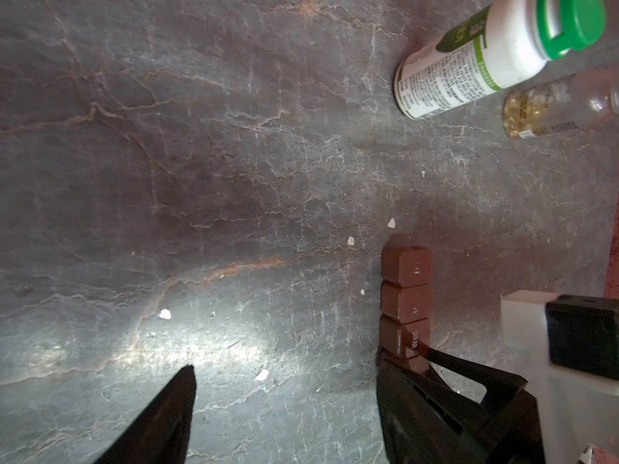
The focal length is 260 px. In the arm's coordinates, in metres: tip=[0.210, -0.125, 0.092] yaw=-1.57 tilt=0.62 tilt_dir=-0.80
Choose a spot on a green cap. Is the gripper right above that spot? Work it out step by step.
Green cap: at (576, 39)
Going straight down, the gripper lands at: (223, 307)
Error right in the image: about 0.166 m
Error up in the image: about 0.144 m
Image right, in the arm's axes = (cos(yaw), sin(yaw)) = (cos(-1.57), sin(-1.57)) = (0.001, -1.000)
Image up, in the arm's axes = (-sin(yaw), cos(yaw)) = (1.000, 0.001)
Move = error right * image right + error up * image up = 0.166 * (0.001, -1.000) + 0.144 * (1.000, 0.001) = (0.144, -0.166) m
Goal = tip + move = (0.210, -0.125) + (0.144, -0.166) = (0.354, -0.291) m
Length of the move = sqrt(0.144^2 + (-0.166)^2) = 0.220 m
Lined up (within 0.02 m)? 0.220 >= 0.02, so no
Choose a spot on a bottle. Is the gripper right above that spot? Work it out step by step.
Bottle: at (579, 100)
Going straight down, the gripper lands at: (223, 307)
Error right in the image: about 0.334 m
Error up in the image: about 0.159 m
Image right, in the arm's axes = (cos(yaw), sin(yaw)) = (cos(-1.57), sin(-1.57)) = (0.001, -1.000)
Image up, in the arm's axes = (-sin(yaw), cos(yaw)) = (1.000, 0.001)
Move = error right * image right + error up * image up = 0.334 * (0.001, -1.000) + 0.159 * (1.000, 0.001) = (0.159, -0.334) m
Goal = tip + move = (0.210, -0.125) + (0.159, -0.334) = (0.369, -0.459) m
Length of the move = sqrt(0.159^2 + (-0.334)^2) = 0.370 m
Lined up (within 0.02 m)? 0.370 >= 0.02, so no
